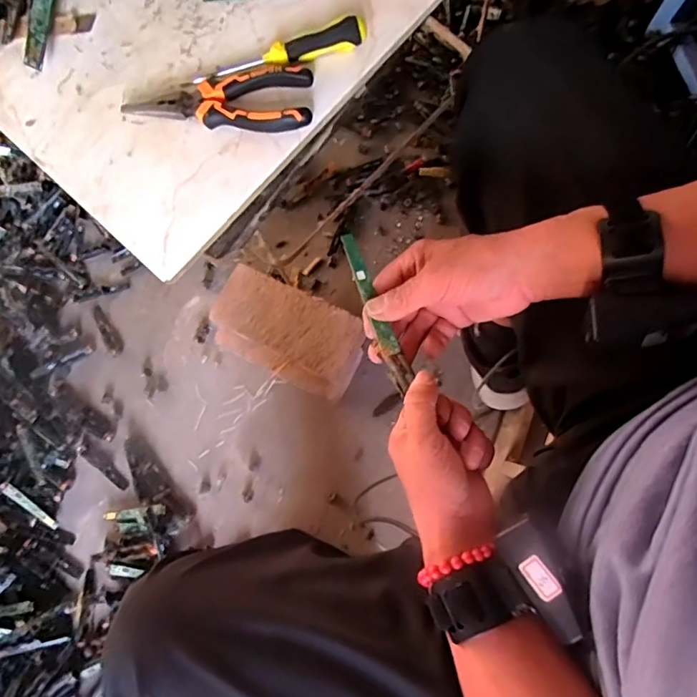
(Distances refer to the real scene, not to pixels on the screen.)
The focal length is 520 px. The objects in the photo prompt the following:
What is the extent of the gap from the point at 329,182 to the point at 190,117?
47.2 cm

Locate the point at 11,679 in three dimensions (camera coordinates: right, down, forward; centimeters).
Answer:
(-47.5, 46.7, 72.7)

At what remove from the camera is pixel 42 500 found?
79.7 centimetres

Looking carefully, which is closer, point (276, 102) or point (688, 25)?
point (276, 102)

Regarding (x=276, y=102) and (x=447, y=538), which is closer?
(x=447, y=538)

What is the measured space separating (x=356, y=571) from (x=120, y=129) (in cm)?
40.2

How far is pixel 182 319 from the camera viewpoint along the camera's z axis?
85.7 cm

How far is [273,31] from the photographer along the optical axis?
44.2 centimetres

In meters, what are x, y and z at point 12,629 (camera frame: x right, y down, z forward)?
(-0.475, 0.397, 0.729)

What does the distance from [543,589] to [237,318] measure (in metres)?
0.573

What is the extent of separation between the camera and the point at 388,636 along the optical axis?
330 mm

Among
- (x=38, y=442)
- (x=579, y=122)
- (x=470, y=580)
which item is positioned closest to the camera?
(x=470, y=580)

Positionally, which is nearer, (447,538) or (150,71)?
(447,538)

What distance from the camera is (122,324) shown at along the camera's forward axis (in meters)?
0.857

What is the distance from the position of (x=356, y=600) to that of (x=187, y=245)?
29.0 centimetres

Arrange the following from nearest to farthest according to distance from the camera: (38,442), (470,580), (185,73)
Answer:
(470,580)
(185,73)
(38,442)

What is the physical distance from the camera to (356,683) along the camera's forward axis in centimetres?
31.2

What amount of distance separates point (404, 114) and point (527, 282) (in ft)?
2.053

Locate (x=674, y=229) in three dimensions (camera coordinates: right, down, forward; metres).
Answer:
(0.207, -0.076, 0.327)

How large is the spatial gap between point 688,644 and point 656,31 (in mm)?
805

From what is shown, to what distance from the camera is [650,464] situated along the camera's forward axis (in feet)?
0.972

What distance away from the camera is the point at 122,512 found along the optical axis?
79.1cm

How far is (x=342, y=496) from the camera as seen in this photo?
2.561 feet
